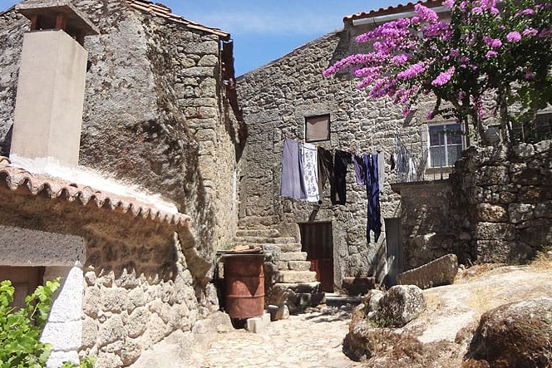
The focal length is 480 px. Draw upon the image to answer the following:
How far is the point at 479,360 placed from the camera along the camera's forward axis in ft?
12.1

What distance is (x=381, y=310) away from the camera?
5.83m

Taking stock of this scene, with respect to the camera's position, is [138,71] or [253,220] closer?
[138,71]

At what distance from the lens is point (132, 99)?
5.44 metres

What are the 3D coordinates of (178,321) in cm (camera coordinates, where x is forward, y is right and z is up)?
(575, -116, -164)

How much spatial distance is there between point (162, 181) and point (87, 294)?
182cm

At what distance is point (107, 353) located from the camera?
4135 mm

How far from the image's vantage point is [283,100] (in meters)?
14.9

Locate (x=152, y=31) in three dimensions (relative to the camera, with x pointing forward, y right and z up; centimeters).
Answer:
(690, -177, 221)

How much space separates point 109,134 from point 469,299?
14.9 ft

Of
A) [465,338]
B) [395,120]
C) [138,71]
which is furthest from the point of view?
[395,120]

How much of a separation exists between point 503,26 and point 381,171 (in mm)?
5429

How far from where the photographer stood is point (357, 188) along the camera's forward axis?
13.7 metres

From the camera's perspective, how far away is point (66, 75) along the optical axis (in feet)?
14.7

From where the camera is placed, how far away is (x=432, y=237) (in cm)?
902

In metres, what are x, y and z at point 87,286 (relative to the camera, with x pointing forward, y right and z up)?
(3.94, -1.53, -0.83)

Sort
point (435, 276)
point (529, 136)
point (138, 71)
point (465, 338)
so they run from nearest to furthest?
point (465, 338), point (138, 71), point (435, 276), point (529, 136)

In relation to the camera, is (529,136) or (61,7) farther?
(529,136)

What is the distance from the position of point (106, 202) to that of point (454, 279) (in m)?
5.28

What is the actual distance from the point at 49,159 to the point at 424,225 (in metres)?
9.60

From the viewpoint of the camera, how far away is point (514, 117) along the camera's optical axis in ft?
27.4

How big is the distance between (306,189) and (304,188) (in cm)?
5

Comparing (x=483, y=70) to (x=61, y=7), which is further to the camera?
(x=483, y=70)
